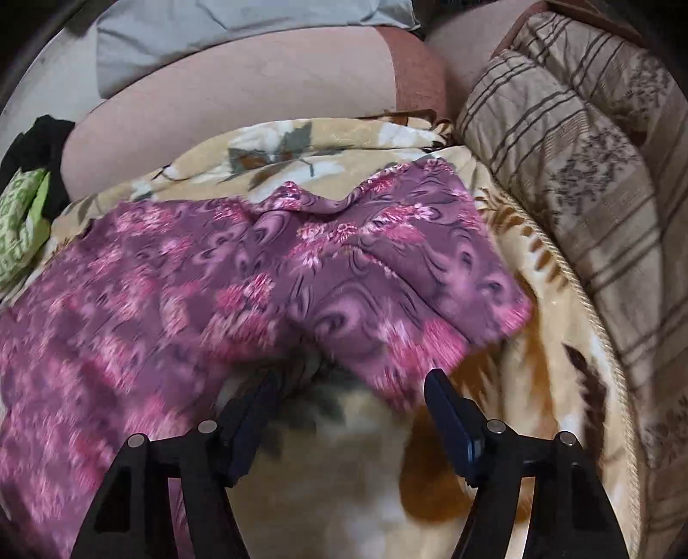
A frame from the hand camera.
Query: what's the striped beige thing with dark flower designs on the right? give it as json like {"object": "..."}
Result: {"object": "cushion"}
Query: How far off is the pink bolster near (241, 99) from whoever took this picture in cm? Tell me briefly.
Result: About 26.5 centimetres.
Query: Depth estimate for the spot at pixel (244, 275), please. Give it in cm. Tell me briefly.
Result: 17.2 centimetres or so.
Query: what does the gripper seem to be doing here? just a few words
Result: handling or folding a garment
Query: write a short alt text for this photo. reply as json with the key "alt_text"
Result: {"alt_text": "two dark gripper fingers in front of a purple floral garment spread on a cream blanket, with cushions behind"}
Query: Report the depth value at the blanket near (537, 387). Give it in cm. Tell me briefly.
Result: Maybe 11.4 centimetres.
